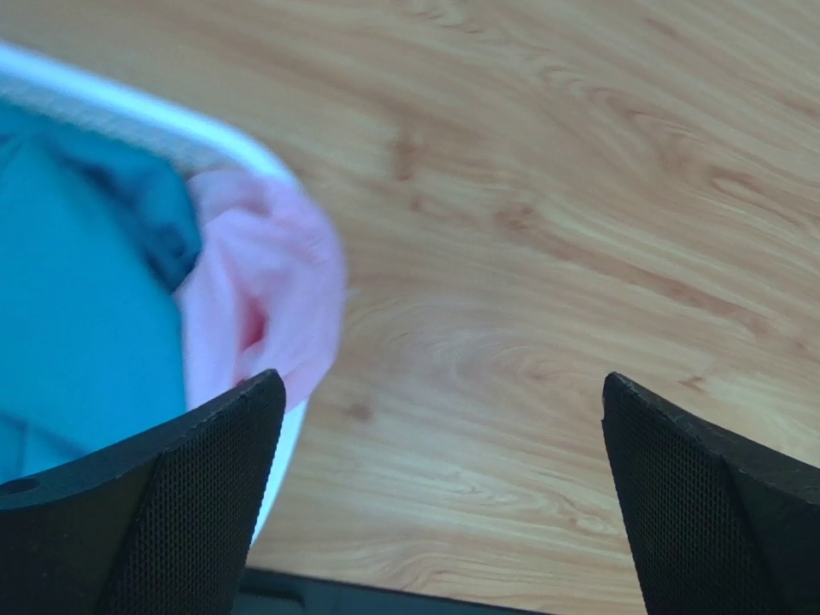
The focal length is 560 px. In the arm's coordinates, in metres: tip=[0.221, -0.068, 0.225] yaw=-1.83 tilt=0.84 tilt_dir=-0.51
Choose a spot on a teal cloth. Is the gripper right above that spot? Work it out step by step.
Teal cloth: pixel (44, 229)
Spot straight below the gripper: (352, 319)
Offset right in the picture ≈ -0.146 m
Offset up in the picture ≈ 0.047 m
Picture right, in the arm's axes = (cos(yaw), sin(yaw)) = (cos(-1.83), sin(-1.83)) = (-0.256, -0.967)
Picture up, in the arm's axes = (-sin(yaw), cos(yaw)) = (0.967, -0.256)
Move = offset right × picture right + offset up × picture up = -0.146 × (-0.256, -0.967) + 0.047 × (0.967, -0.256) = (0.083, 0.129) m
New position = tip + move = (0.221, -0.068) + (0.083, 0.129) = (0.304, 0.061) m
Distance to move = √(0.083² + 0.129²) = 0.153 m
Lined up (within 0.02 m)? 0.153 ≥ 0.02, so no
